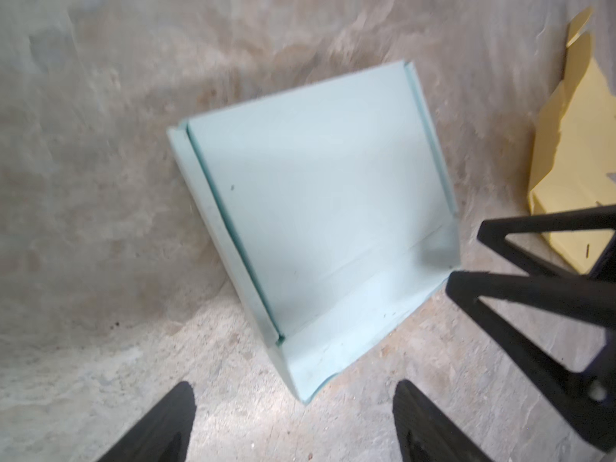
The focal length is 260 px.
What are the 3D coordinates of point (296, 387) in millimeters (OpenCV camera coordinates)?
(-6, 75, 128)

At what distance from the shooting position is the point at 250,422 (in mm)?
151

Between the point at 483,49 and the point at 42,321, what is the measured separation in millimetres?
416

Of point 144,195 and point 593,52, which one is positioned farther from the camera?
point 593,52

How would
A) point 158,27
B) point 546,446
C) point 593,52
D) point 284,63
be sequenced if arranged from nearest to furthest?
point 158,27, point 284,63, point 546,446, point 593,52

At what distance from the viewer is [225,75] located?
0.528ft

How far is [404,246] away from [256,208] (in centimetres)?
9.6

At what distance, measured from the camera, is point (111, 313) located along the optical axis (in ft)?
0.41

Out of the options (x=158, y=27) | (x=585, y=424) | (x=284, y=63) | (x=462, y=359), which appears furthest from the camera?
(x=462, y=359)

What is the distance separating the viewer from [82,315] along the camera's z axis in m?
0.12

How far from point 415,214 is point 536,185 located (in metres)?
0.19

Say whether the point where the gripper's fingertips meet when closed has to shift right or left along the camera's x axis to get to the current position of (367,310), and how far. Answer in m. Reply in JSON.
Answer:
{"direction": "right", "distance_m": 0.040}

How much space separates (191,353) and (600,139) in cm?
57.4

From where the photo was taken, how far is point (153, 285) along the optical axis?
0.436ft

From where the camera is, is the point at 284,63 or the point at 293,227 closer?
the point at 293,227

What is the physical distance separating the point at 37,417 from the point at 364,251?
0.18m

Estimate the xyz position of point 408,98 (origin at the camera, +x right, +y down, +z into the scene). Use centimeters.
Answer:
(6.3, -7.9, 17.4)

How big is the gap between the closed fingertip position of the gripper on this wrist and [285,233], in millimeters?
65

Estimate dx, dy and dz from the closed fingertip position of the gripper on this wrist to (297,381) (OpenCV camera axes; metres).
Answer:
(0.001, 0.016, 0.037)

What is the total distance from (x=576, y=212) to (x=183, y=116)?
9.07 inches

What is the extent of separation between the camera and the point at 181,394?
0.261 feet

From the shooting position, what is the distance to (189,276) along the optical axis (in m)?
0.14

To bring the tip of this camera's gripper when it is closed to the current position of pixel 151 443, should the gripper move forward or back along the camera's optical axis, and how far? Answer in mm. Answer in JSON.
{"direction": "back", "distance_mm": 30}

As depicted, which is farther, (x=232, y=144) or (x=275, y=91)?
(x=275, y=91)

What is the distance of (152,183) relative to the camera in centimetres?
13.7

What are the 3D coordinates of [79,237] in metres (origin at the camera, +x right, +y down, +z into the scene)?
(-0.112, 0.003, 0.120)

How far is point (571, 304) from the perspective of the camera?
0.11 m
